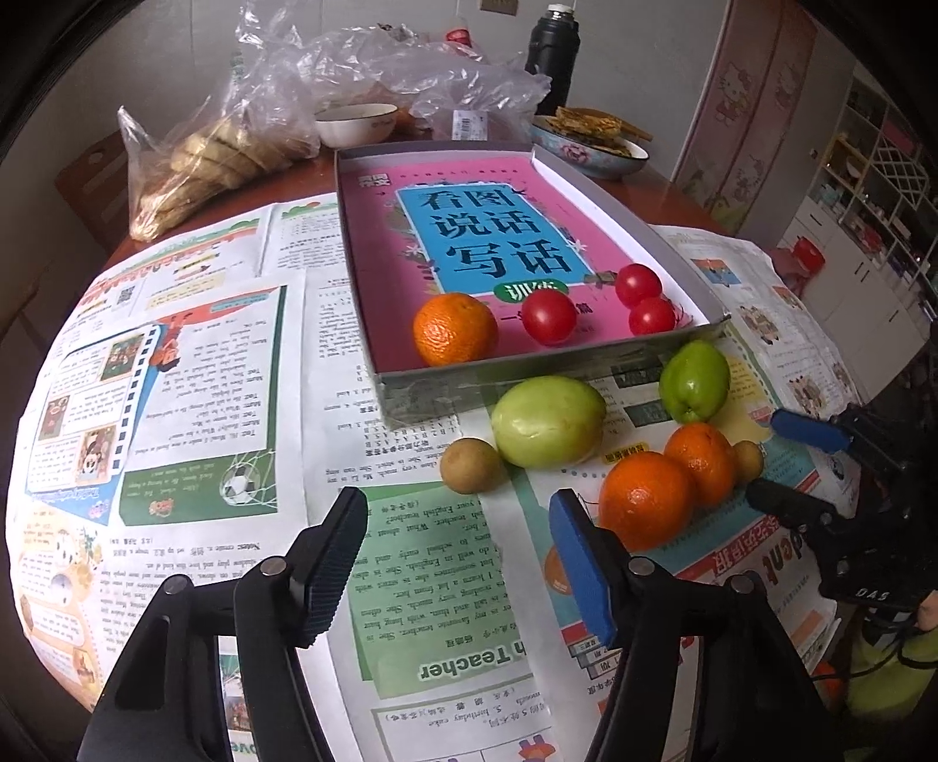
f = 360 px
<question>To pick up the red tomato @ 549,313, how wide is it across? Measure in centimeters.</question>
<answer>2.9 centimeters</answer>
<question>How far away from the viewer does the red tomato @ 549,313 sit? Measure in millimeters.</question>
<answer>175 millimeters</answer>
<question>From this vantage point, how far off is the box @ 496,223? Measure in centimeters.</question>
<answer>26.3 centimeters</answer>
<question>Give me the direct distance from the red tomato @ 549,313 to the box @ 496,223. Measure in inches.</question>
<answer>5.2 inches</answer>
